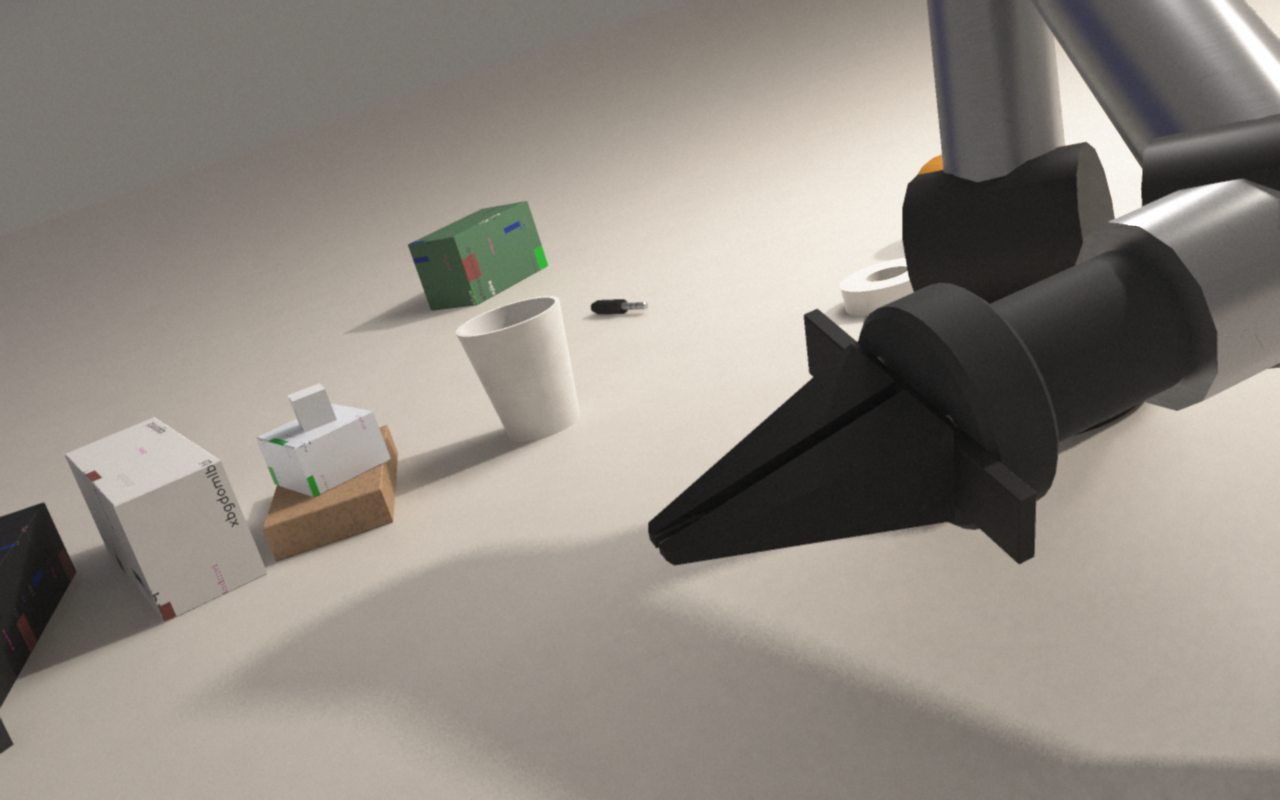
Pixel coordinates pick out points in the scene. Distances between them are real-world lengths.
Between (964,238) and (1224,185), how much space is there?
0.275m

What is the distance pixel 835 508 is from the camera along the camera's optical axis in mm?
398

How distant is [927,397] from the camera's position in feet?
1.349

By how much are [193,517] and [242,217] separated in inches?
91.76

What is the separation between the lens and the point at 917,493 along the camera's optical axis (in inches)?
15.84

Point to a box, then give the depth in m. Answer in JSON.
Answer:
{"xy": [478, 256], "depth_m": 1.468}

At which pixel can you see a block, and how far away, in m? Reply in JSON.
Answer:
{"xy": [312, 407], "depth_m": 0.939}

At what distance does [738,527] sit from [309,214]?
2.462 metres

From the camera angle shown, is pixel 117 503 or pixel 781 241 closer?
pixel 117 503

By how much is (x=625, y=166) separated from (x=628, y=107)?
2.598 ft

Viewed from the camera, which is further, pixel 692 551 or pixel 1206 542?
pixel 1206 542

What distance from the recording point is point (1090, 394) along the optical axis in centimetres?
41.5

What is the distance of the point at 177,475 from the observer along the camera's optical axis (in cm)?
85.8

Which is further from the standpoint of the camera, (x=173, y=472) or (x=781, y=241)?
(x=781, y=241)

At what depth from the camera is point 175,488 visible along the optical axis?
852 millimetres

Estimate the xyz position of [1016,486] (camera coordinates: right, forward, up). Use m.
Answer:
(0.100, 0.379, -0.023)

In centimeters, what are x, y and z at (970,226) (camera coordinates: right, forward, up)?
(16.4, 71.2, 8.6)

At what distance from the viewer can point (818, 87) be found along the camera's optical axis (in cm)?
227.0

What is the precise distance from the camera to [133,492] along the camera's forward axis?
0.851 meters
